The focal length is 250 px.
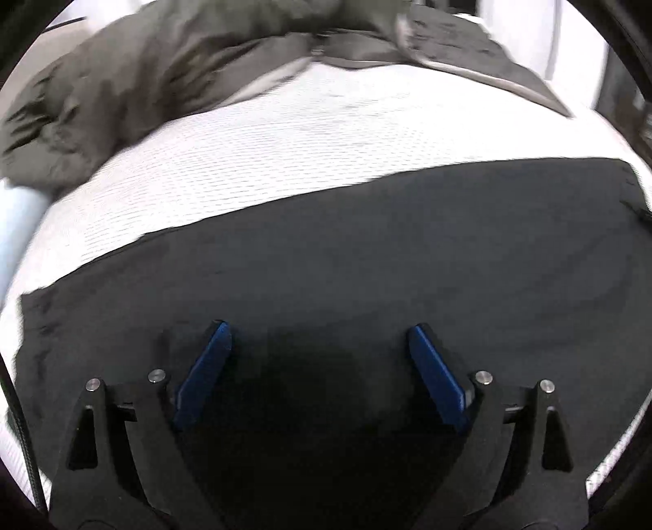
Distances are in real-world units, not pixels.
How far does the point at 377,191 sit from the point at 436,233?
0.055 meters

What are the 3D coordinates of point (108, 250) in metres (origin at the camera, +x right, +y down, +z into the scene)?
(-0.194, -0.012, 0.165)

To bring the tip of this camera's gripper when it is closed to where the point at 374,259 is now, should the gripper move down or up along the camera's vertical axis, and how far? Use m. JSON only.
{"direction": "up", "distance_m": 0.038}

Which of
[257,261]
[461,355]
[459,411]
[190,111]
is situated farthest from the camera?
[190,111]

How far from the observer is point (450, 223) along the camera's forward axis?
0.532 ft

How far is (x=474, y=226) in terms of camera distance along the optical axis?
0.519 ft

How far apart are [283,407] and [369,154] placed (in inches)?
8.08

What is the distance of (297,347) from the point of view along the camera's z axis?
0.125 metres

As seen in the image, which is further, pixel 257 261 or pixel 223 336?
pixel 257 261

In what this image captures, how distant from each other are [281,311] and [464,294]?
0.359 ft

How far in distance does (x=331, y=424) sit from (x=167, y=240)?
0.568 ft

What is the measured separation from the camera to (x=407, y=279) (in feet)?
0.466

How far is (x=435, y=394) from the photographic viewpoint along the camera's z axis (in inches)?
3.26

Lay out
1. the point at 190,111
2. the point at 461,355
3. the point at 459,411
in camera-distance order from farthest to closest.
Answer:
the point at 190,111
the point at 461,355
the point at 459,411

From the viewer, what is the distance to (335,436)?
0.098 meters

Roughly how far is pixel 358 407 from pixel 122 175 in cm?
36.6

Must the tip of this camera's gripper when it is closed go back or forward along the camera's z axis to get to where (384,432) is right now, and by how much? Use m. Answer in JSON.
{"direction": "back", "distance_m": 0.033}

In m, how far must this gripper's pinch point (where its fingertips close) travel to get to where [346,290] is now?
0.027

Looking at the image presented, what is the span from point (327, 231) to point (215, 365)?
0.108 m

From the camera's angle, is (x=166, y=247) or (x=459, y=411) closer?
(x=459, y=411)

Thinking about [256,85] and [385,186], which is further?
[256,85]

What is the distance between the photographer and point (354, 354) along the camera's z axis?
12.1 cm

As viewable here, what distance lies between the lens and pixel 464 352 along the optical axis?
0.371 feet

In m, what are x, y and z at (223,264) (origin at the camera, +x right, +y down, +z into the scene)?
(-0.065, 0.000, 0.157)

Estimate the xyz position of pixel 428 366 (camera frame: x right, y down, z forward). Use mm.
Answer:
(46, 44, 94)

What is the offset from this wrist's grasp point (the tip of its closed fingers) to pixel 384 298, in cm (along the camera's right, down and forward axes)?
(3.5, -1.5, 0.6)

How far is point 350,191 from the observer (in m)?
0.183
